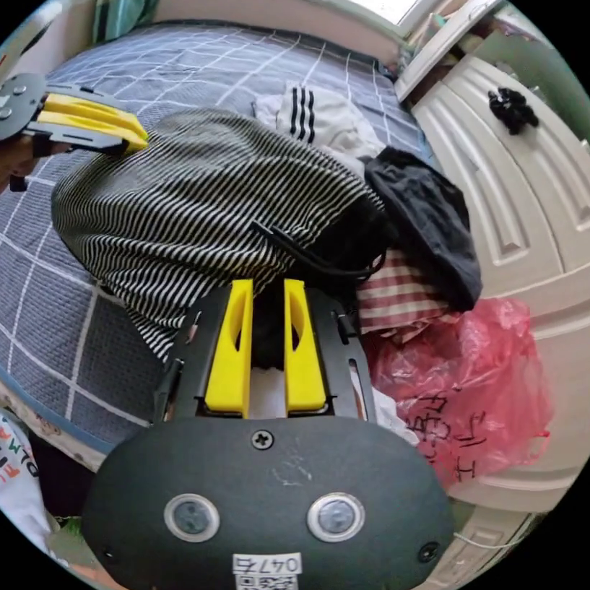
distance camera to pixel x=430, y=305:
10.0 in.
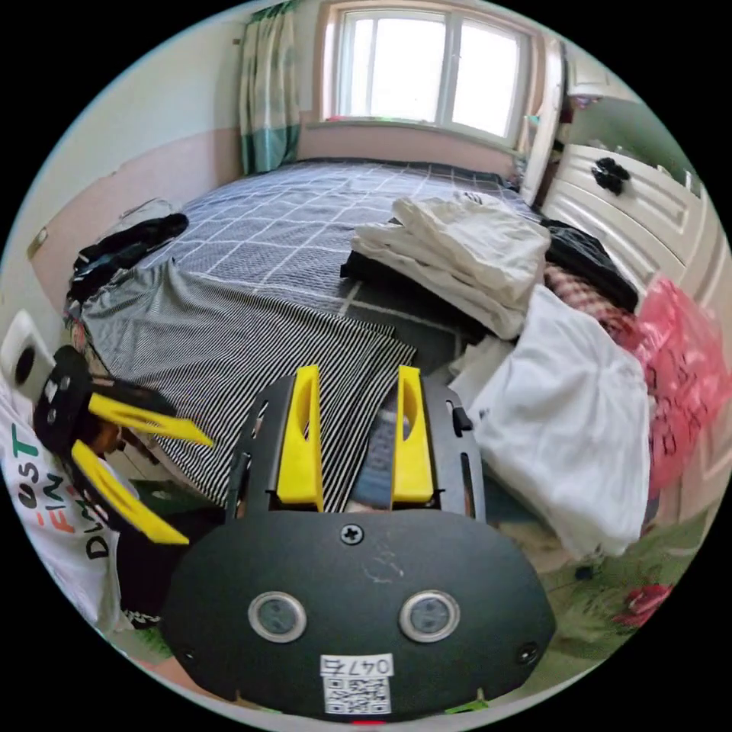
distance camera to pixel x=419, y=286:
10.5 in.
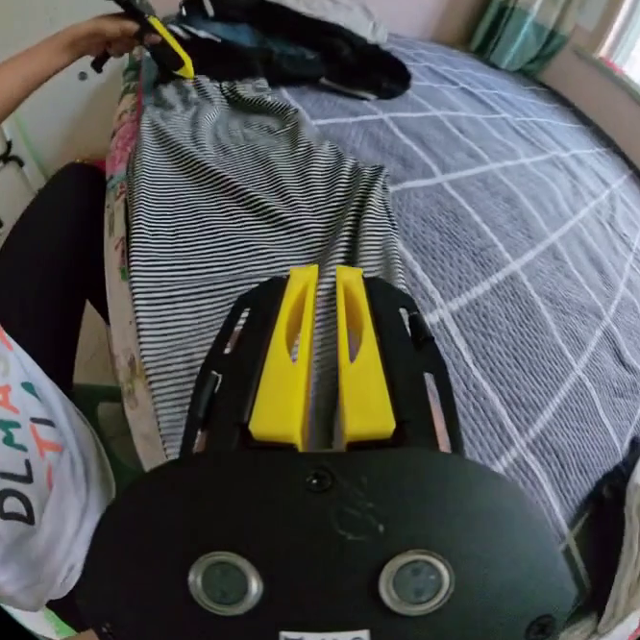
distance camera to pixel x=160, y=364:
7.8 in.
